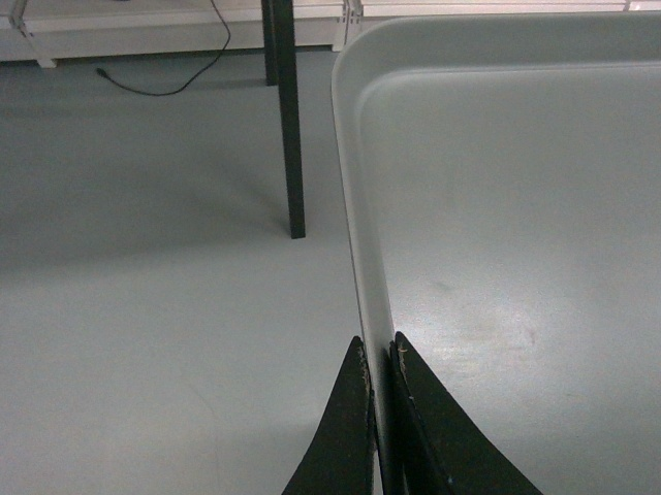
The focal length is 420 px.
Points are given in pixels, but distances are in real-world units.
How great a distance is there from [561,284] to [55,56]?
159.5 centimetres

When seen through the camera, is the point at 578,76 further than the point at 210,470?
No

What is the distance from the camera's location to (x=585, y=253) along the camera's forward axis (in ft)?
0.376

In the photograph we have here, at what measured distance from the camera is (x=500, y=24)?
13.9 centimetres

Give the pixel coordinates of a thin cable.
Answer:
(161, 94)

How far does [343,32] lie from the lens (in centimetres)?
134.7

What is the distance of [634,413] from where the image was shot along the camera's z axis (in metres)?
0.109

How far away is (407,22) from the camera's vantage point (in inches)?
5.43

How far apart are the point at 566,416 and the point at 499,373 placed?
2.3cm

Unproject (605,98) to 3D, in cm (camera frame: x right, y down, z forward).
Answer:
(9.6, -5.6, 14.6)

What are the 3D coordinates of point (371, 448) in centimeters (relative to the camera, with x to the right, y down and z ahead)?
(0.6, 3.5, 7.4)

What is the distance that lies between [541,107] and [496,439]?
11.1 centimetres

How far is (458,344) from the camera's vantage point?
10.2 centimetres

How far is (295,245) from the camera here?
1060 millimetres

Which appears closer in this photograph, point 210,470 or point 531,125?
point 531,125

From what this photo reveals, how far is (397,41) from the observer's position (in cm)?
14.0
